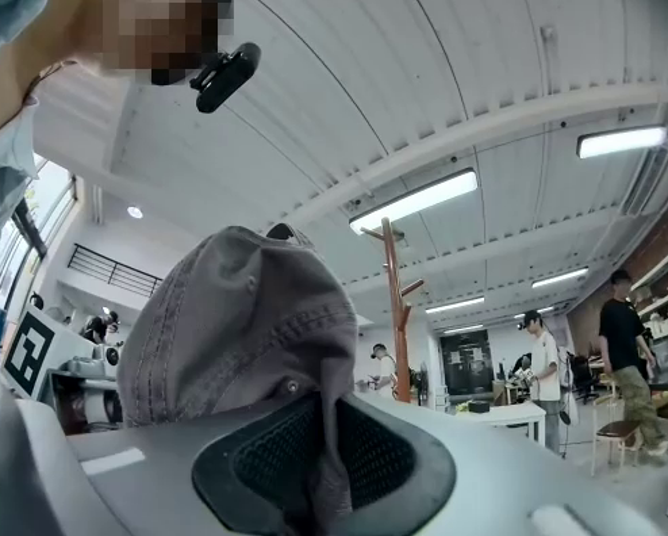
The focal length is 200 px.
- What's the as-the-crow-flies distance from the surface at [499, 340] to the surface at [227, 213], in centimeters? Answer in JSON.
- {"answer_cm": 729.9}
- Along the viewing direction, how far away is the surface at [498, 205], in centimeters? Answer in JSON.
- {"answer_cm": 205.4}
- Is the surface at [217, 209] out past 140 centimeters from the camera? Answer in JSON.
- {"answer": true}
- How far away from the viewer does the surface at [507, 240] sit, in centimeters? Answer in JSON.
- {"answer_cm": 253.1}
